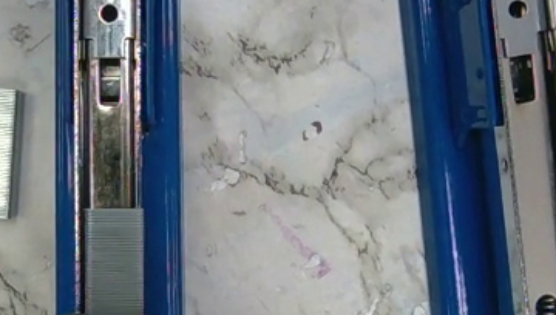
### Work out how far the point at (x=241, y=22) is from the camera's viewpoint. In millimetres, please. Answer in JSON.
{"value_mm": 186}

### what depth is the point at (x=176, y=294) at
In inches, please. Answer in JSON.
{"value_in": 6.9}

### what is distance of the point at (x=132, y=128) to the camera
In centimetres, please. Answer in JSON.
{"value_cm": 15.6}

